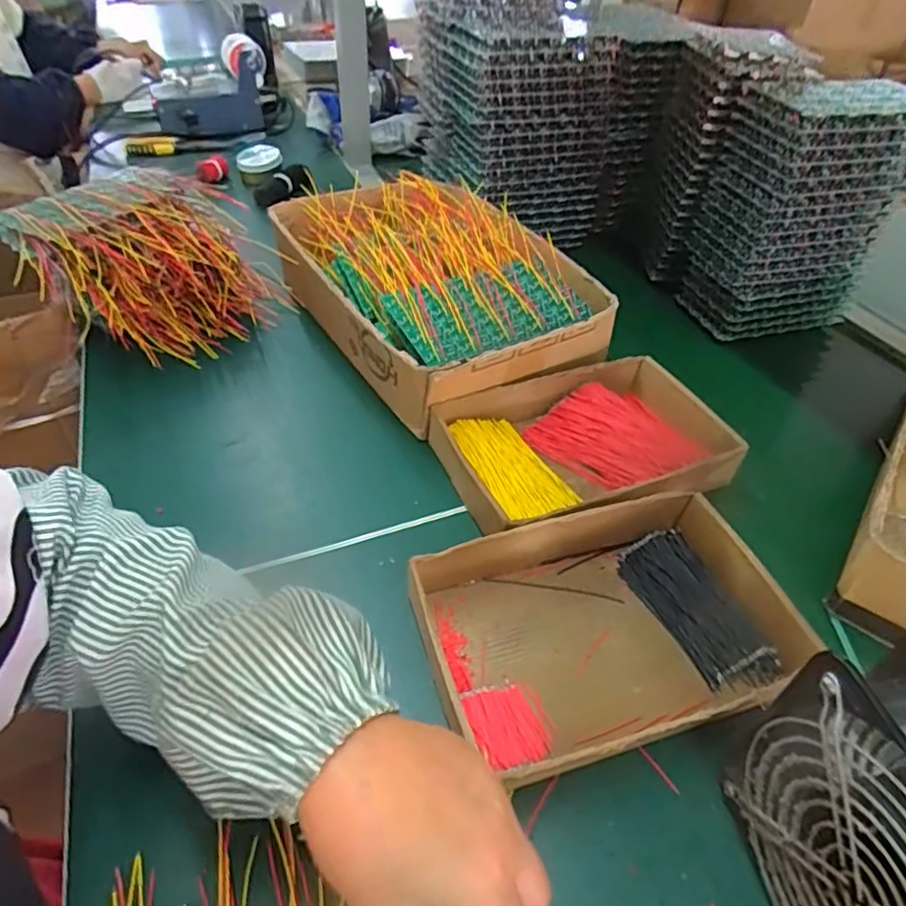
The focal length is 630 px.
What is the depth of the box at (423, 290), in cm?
67.1
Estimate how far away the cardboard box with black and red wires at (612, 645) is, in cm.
40.6
